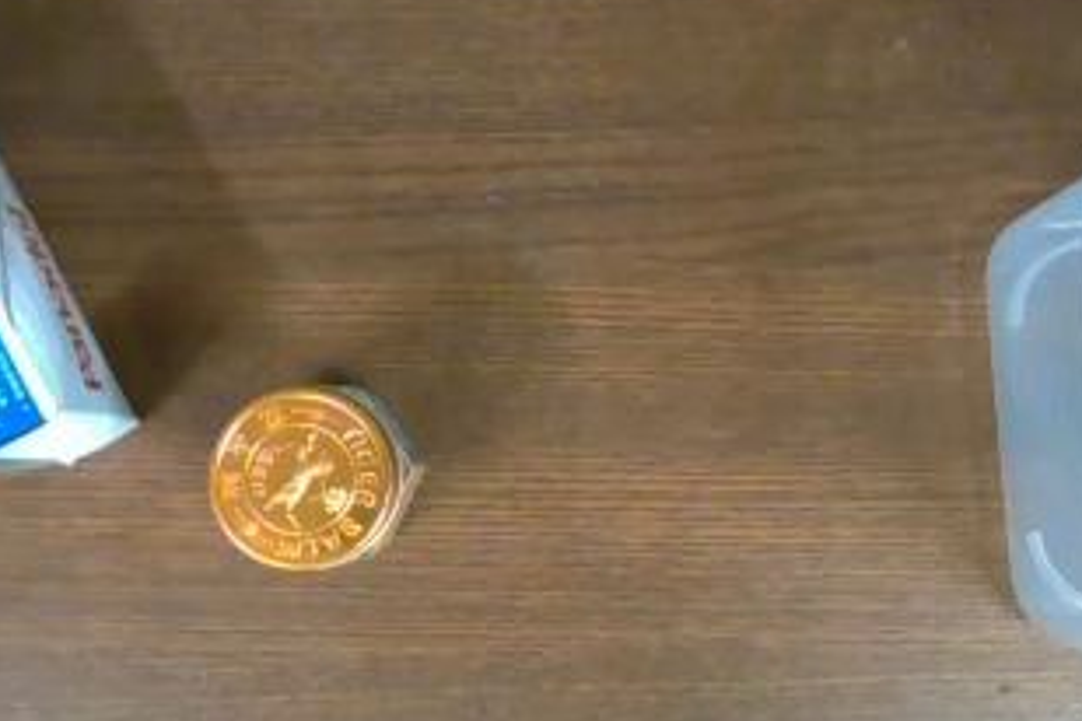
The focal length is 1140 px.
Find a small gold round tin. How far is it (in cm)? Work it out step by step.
Position in the image: (313, 463)
Edges: (316, 390), (316, 568)
Size in pixels = 568 − 390 = 178 px
Physical size ≈ 3.7 cm
Depth = focal length × physical size / size in pixels = 1140 × 3.7 / 178 = 23.7 cm
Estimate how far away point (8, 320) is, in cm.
24.1
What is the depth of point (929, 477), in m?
0.300
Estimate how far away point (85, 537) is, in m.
0.287
